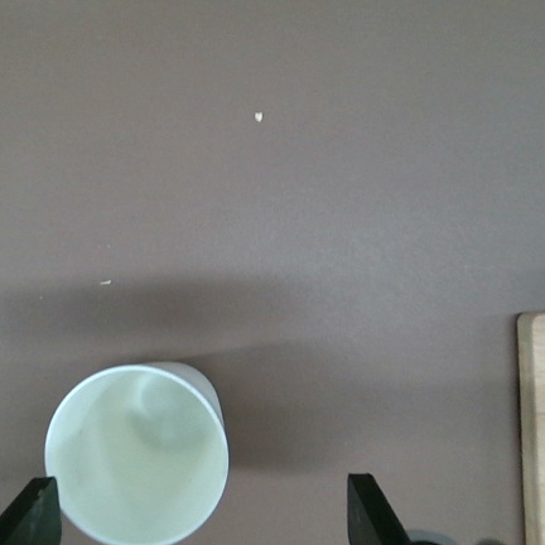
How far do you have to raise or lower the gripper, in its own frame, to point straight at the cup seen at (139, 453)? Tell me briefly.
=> Move 3.1 centimeters down.
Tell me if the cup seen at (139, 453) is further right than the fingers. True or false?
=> False
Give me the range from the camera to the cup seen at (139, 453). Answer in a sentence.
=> The distance between the lens and the cup seen at (139, 453) is 26.2 centimeters.
